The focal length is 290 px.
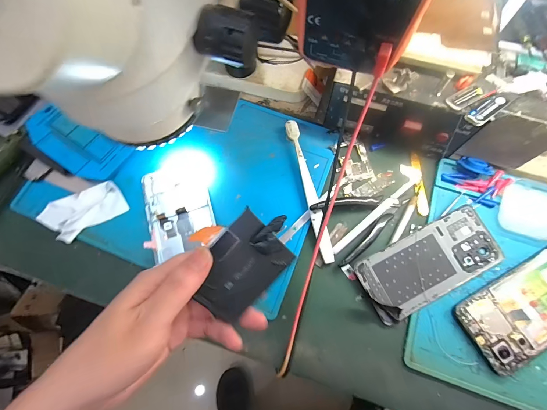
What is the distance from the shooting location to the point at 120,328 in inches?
7.02

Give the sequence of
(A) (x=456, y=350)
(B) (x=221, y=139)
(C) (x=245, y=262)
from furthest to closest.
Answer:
(B) (x=221, y=139), (A) (x=456, y=350), (C) (x=245, y=262)

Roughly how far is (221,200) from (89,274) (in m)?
0.167

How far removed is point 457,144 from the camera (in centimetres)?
33.6

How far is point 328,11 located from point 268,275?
204 mm

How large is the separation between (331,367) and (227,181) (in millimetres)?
239

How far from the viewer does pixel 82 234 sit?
0.338 metres

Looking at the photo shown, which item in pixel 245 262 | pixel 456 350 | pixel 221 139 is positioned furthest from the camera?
pixel 221 139

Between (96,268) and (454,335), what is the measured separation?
39.3 cm

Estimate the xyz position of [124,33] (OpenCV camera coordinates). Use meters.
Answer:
(-0.063, -0.073, 0.121)

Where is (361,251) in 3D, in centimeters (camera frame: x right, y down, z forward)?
(9.9, 5.2, 31.8)

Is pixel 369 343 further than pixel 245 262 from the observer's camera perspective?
Yes

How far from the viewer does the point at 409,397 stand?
0.908 ft

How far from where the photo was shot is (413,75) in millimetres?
278

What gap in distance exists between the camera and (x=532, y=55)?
0.395 metres

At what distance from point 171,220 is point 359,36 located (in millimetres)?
267

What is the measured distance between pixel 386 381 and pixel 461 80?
31.4cm

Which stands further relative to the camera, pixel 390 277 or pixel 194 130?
pixel 194 130

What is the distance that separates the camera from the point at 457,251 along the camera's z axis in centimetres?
31.8

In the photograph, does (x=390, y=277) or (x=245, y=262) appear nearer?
(x=245, y=262)

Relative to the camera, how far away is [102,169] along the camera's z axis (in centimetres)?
35.4

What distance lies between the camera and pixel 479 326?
0.290 metres

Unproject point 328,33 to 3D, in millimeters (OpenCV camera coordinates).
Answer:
(43, -133, 221)
